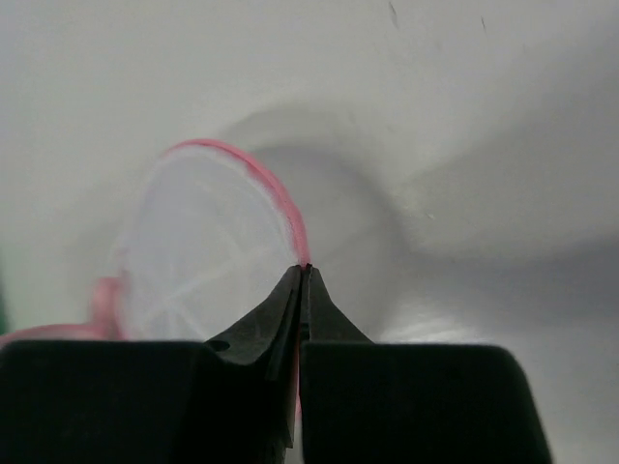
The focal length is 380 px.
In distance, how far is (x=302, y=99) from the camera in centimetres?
21.1

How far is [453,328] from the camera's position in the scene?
0.179 m

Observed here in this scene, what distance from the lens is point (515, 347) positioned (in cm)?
16.6

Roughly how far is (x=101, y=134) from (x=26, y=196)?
5.46 inches

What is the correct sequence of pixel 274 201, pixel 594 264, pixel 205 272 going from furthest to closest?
1. pixel 205 272
2. pixel 274 201
3. pixel 594 264

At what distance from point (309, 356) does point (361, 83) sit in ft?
0.599

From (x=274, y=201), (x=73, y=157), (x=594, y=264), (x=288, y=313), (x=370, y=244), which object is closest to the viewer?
(x=288, y=313)

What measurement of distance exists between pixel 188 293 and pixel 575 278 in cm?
22.3

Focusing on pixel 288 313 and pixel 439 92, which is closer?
pixel 288 313

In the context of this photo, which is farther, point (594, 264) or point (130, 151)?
point (130, 151)

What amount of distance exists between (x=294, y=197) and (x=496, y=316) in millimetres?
119

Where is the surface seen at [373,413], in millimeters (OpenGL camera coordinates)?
(5, -15, -30)

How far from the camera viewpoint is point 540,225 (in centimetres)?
15.9

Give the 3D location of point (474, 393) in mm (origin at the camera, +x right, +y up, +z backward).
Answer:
(13, -13, -31)

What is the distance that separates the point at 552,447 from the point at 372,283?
0.342 feet

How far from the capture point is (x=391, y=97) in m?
0.186

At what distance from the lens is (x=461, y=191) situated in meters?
0.173

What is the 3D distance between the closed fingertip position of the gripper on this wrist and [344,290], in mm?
62

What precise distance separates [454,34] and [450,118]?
0.037 metres

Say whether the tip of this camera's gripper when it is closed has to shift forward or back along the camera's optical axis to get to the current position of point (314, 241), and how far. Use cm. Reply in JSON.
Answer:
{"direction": "forward", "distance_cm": 6.3}

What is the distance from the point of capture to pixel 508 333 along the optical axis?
0.168 m

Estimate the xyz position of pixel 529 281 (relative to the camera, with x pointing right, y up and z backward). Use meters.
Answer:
(0.091, -0.022, -0.162)

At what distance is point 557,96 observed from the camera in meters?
0.152

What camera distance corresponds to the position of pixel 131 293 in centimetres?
29.3

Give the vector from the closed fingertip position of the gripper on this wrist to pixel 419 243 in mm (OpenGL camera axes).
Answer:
(55, 12, -35)

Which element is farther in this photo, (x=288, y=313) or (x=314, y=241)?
(x=314, y=241)

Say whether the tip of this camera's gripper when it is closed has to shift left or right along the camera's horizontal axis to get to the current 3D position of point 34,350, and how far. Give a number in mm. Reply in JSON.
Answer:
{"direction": "left", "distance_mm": 20}
